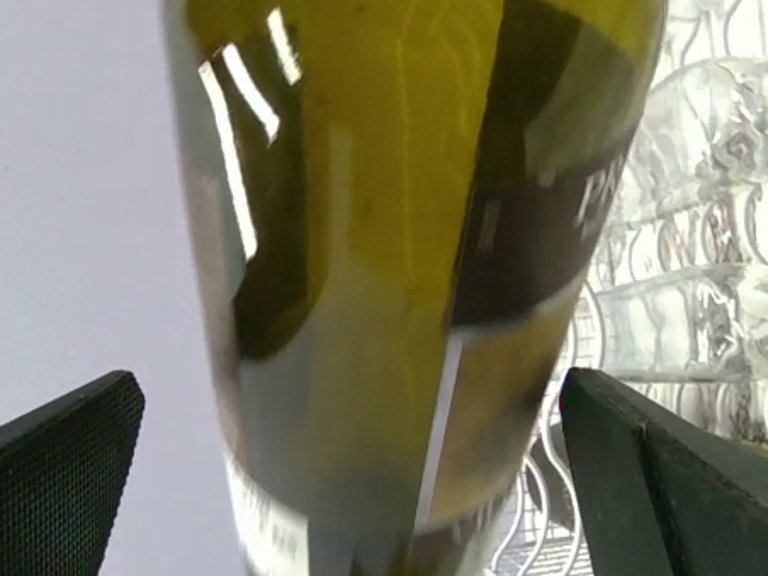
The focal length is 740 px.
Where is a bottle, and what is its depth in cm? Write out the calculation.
Location: (721, 321)
Edge pixels: (748, 265), (748, 379)
Size in the image = 379 - 265 = 114 px
Real size ≈ 6.0 cm
Depth = focal length × real size / size in the image = 740 × 6.0 / 114 = 38.9 cm
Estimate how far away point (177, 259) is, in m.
0.69
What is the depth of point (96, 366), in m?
0.68
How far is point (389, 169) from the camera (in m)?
0.09
